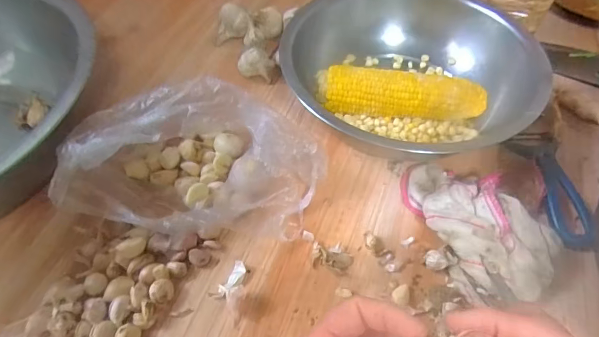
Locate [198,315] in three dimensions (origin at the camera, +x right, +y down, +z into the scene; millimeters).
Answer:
(-88, 127, 342)

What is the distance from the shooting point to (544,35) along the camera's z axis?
1.989ft

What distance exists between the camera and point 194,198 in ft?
1.268

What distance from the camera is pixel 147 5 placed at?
635 millimetres

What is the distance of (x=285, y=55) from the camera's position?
1.402 feet

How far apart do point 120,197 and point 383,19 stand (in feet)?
1.133

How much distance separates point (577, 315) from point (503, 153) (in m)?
0.173

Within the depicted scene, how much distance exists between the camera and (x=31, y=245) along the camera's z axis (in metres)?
0.379

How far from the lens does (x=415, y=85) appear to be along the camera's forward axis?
0.424 meters

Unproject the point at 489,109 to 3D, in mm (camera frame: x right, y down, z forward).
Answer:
(209, -65, 434)

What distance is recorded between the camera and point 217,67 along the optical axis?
522 mm

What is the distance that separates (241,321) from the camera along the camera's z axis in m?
0.340

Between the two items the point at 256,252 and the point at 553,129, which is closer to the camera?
the point at 256,252

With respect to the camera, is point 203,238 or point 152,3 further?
point 152,3

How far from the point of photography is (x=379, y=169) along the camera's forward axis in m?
0.433

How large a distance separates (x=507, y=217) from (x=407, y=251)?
0.092 m

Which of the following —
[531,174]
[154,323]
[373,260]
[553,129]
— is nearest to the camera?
[154,323]

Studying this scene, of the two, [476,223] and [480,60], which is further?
[480,60]

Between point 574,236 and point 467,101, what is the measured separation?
16.7 centimetres

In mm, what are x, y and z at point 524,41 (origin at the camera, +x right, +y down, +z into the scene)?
(242, -137, 424)

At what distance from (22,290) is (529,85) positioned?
0.534 meters

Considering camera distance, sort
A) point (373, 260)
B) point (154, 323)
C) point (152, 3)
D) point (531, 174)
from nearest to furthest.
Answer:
point (154, 323) → point (373, 260) → point (531, 174) → point (152, 3)

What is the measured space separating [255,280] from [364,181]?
0.156 meters
